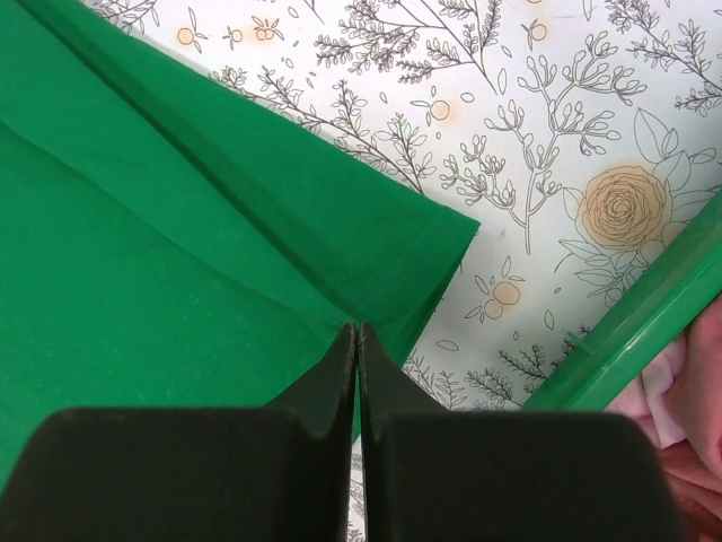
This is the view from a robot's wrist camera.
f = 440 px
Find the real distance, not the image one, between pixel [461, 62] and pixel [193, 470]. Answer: About 21.7cm
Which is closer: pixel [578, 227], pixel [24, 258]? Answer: Pixel [578, 227]
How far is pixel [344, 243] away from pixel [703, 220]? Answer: About 15.4cm
